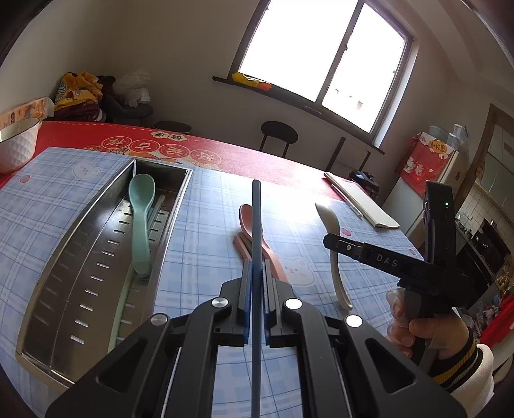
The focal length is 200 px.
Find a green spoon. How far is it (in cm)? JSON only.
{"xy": [141, 209], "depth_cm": 19.2}
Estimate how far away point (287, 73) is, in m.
1.139
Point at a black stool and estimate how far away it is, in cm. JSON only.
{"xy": [278, 132], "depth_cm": 117.8}
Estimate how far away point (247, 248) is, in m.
0.228
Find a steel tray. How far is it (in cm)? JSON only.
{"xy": [167, 231], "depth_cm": 16.0}
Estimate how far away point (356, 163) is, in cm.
153.2
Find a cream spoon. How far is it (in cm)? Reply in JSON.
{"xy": [329, 222], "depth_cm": 21.2}
